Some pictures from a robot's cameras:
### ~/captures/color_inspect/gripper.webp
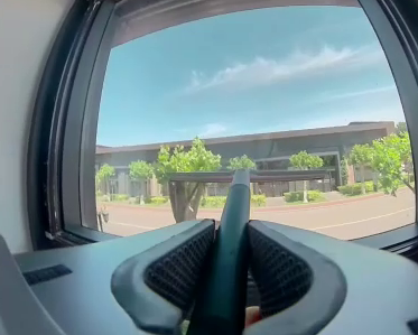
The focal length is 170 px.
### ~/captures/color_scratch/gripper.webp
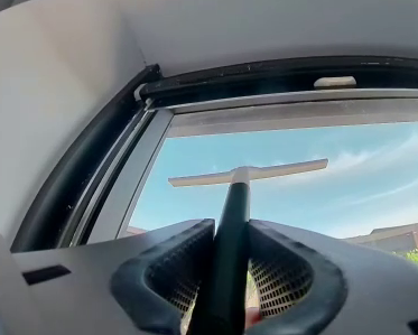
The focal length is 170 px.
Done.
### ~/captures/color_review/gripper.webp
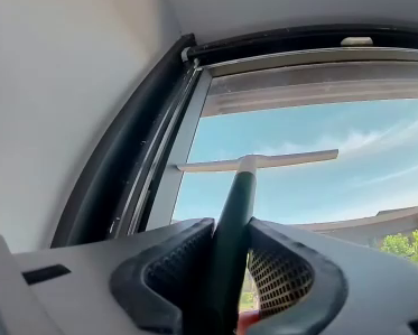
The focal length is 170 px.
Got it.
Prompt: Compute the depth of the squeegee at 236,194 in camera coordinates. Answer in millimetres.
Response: 126 mm

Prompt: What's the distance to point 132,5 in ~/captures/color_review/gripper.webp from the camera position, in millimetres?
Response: 248 mm

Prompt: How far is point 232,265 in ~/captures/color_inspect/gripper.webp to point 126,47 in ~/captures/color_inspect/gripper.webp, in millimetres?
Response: 583 mm

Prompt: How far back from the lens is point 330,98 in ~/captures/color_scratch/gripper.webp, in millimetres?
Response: 308 mm

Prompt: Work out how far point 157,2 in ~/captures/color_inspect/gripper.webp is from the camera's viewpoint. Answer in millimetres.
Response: 386 mm

